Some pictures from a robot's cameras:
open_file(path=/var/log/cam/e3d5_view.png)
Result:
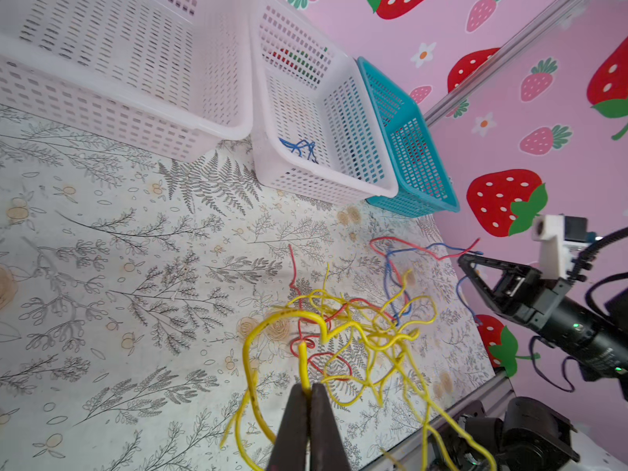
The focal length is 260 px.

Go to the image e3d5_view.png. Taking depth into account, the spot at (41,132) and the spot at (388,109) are 73.5 centimeters apart.
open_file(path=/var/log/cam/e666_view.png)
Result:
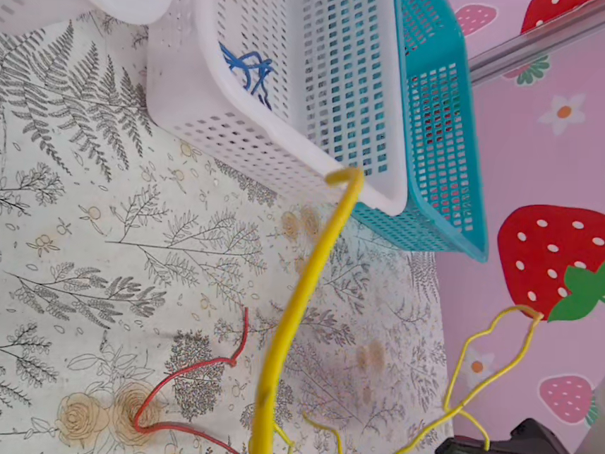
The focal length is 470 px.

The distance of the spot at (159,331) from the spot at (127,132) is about 13.6 centimeters.
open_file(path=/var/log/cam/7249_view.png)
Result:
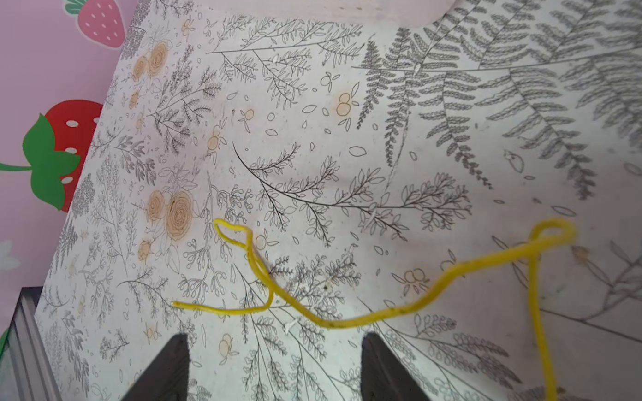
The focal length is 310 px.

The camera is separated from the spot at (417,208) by 15.5 centimeters.
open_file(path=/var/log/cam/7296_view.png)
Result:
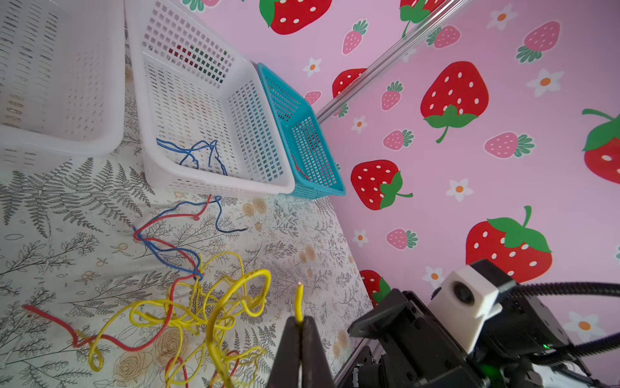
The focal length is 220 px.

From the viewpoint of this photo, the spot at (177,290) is 29.2 centimeters away.
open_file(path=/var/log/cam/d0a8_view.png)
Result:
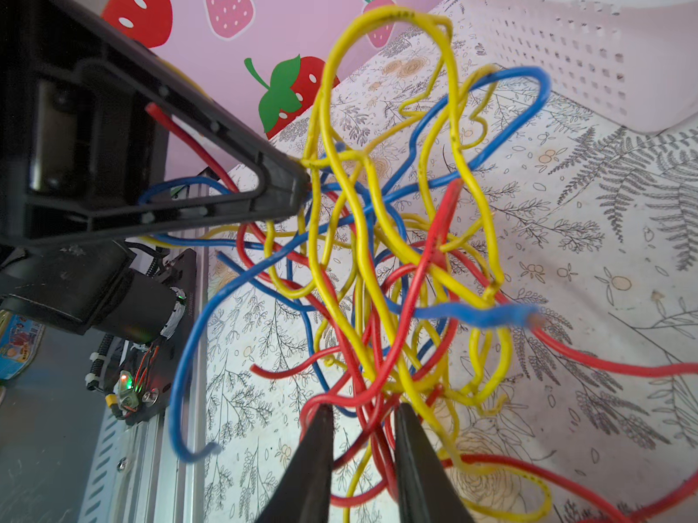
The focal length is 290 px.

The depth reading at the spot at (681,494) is 11.1 centimeters.
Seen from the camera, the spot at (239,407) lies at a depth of 24.6 centimeters.
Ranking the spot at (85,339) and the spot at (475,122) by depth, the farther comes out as the spot at (85,339).
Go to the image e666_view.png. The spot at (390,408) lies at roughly 58.5 centimeters from the camera.
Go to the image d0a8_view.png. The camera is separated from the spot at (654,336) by 13.7 centimeters.
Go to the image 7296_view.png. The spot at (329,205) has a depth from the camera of 78.2 centimeters.
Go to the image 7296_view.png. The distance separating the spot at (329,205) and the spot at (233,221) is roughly 43.5 centimeters.
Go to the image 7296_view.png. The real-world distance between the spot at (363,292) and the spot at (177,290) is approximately 56.9 centimeters.
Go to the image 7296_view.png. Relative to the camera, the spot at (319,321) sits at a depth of 48.1 centimeters.
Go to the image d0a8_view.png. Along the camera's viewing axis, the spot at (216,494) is 21.8 centimeters out.
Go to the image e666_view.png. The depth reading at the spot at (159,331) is 32.1 centimeters.
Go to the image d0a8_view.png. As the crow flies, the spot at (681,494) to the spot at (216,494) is 26.0 centimeters.
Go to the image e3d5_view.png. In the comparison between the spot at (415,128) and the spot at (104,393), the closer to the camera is the spot at (104,393).
